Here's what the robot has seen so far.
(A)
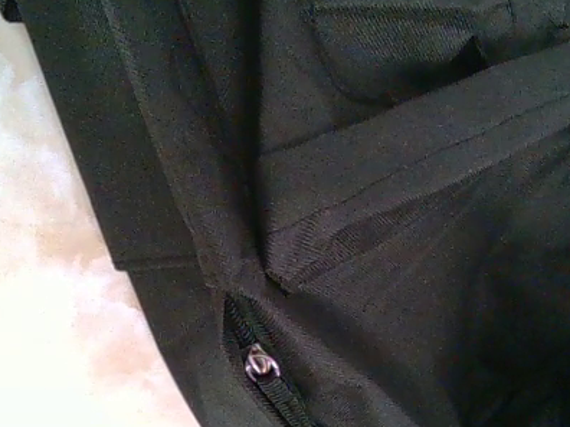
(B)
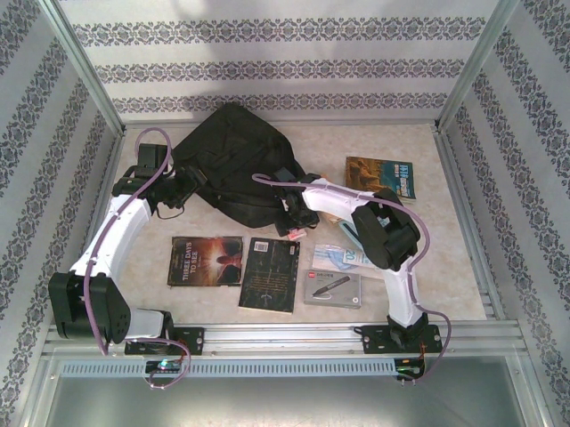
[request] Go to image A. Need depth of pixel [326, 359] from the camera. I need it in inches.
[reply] 7.5 inches.
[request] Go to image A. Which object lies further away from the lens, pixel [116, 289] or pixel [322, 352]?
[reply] Pixel [116, 289].
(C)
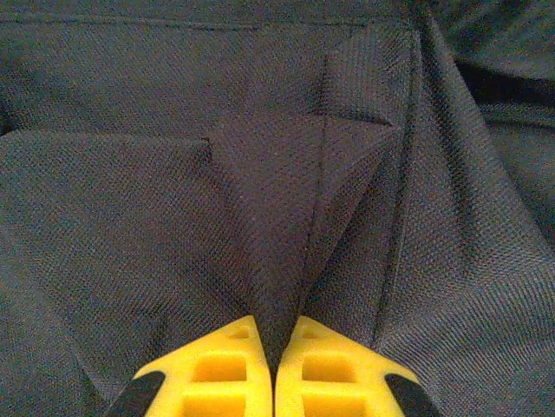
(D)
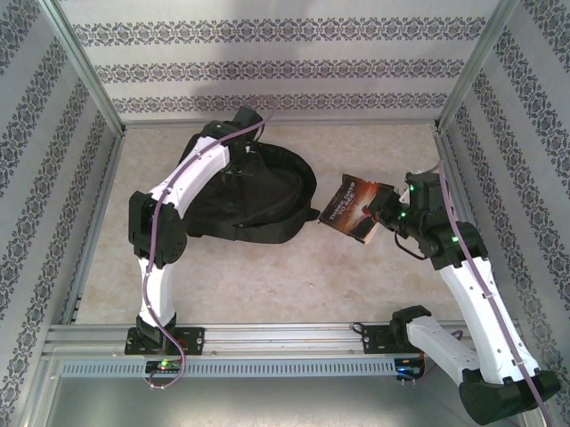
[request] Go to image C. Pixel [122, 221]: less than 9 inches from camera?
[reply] Yes.
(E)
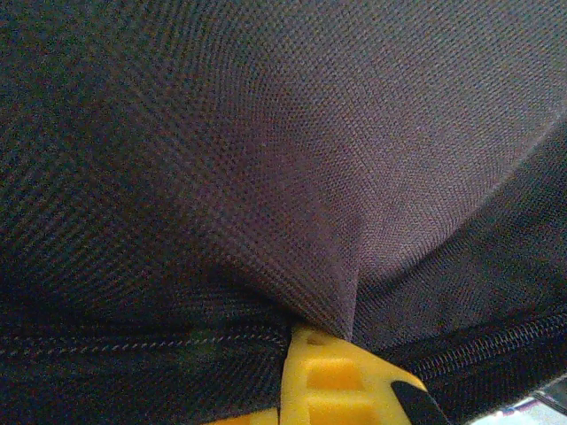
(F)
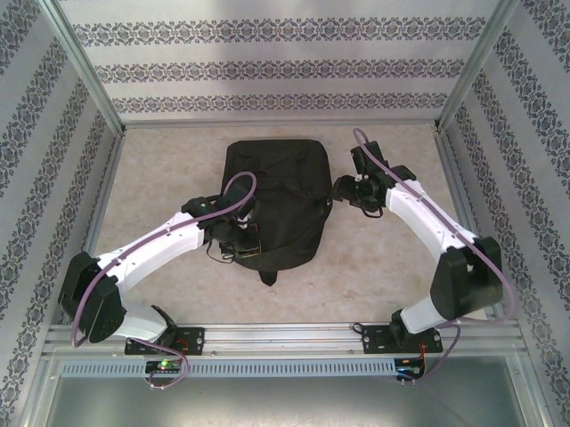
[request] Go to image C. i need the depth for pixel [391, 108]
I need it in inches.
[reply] 4.4 inches.
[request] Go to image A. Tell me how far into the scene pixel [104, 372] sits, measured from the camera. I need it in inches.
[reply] 9.8 inches.
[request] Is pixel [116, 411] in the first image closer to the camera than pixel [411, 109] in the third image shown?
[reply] No.
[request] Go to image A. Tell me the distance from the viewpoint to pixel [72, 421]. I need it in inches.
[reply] 9.4 inches.
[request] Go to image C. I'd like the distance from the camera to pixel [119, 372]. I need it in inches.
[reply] 4.8 inches.
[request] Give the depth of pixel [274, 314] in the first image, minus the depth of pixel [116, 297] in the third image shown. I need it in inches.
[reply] 2.4 inches.
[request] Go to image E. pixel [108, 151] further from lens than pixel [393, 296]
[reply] No.
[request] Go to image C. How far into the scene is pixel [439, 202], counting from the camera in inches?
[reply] 4.4 inches.
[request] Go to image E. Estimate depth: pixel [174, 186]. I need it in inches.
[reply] 2.6 inches.
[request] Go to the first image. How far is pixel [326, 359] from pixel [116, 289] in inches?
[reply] 4.4 inches.
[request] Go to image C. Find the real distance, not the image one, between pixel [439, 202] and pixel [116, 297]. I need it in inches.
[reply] 4.5 inches.
